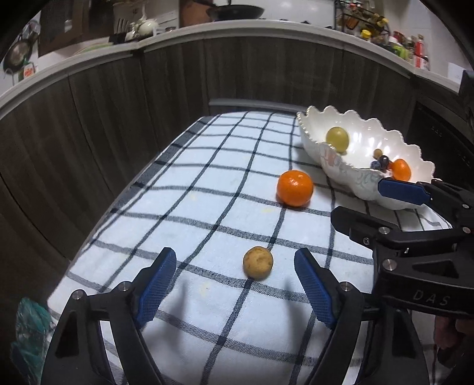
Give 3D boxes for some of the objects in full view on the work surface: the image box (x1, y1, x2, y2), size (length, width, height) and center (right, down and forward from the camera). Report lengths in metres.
- small brown potato: [243, 246, 273, 280], [0.024, 0.024, 0.021], [0.017, 0.061, 0.144] m

